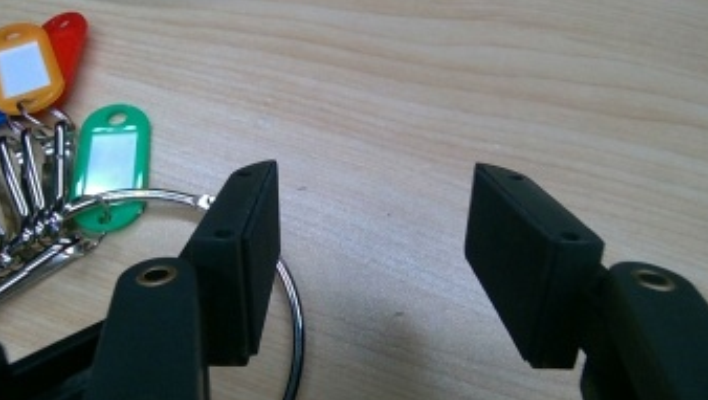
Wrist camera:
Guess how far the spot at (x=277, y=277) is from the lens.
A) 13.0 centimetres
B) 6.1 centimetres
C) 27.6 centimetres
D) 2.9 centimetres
A) 13.0 centimetres
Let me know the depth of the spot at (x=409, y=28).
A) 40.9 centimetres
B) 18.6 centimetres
B) 18.6 centimetres
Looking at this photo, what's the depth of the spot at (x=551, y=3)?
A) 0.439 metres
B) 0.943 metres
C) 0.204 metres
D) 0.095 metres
C) 0.204 metres
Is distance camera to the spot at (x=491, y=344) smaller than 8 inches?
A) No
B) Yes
B) Yes
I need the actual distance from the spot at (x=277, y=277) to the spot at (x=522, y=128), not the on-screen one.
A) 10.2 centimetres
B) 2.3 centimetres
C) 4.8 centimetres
A) 10.2 centimetres
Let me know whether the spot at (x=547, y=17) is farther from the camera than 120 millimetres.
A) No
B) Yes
B) Yes
